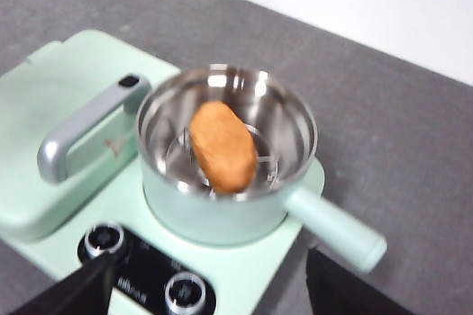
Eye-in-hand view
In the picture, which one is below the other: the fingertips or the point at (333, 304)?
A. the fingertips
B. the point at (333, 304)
B. the point at (333, 304)
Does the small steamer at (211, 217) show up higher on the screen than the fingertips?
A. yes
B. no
A. yes
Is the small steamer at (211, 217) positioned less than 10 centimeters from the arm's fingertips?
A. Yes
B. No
B. No
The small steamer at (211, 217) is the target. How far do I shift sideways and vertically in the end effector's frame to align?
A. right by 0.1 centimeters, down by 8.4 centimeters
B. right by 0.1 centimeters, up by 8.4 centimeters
A. right by 0.1 centimeters, down by 8.4 centimeters
